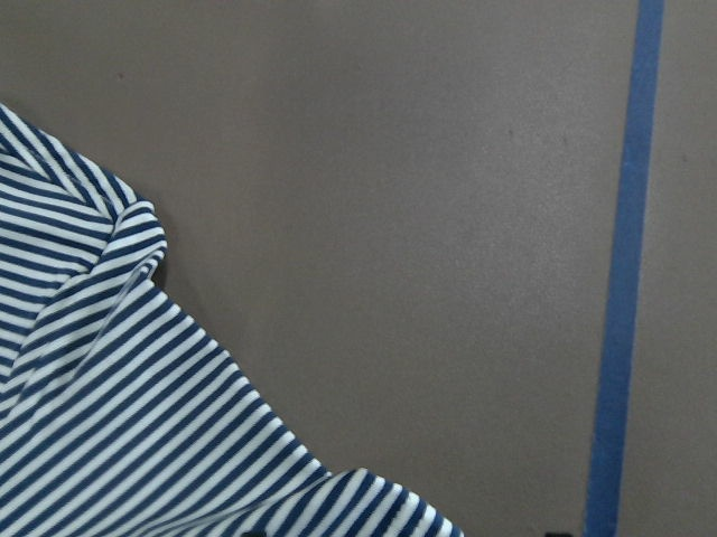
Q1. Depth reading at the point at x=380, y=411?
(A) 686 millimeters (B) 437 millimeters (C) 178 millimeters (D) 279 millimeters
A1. C

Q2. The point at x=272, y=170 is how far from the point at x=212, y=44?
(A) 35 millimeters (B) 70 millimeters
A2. B

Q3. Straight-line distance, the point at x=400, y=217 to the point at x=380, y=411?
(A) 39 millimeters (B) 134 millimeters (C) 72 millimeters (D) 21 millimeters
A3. C

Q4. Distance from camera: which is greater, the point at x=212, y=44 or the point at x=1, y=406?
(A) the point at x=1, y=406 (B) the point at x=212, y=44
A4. B

